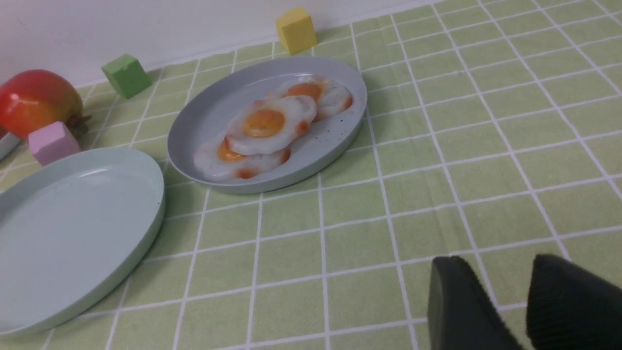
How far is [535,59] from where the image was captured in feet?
1.29

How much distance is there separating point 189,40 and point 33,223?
283 mm

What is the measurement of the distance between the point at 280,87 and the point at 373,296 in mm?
255

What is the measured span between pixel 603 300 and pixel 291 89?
377mm

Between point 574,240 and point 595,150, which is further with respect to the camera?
point 595,150

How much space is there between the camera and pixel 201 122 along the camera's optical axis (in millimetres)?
439

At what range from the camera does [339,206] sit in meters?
0.32

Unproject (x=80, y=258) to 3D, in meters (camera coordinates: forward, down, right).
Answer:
(0.344, 0.059, -0.186)

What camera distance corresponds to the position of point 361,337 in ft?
0.82

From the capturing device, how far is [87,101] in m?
0.54

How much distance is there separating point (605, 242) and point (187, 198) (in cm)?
29.9

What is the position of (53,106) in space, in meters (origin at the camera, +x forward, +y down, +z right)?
(0.442, -0.076, -0.266)

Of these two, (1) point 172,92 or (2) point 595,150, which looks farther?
(1) point 172,92

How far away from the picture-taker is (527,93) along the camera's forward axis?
0.36m

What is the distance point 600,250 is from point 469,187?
8.6cm

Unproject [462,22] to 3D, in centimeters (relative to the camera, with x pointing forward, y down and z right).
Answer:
(46.8, -17.0, 15.1)

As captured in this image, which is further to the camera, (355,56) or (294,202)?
(355,56)

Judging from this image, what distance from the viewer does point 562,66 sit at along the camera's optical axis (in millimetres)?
378

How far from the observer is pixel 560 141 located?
318mm

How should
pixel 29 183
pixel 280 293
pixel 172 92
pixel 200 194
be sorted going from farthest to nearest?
1. pixel 172 92
2. pixel 29 183
3. pixel 200 194
4. pixel 280 293

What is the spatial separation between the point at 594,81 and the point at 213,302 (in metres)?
0.34

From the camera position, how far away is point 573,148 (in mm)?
311

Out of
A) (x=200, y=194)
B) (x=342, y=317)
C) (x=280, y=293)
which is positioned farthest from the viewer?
(x=200, y=194)
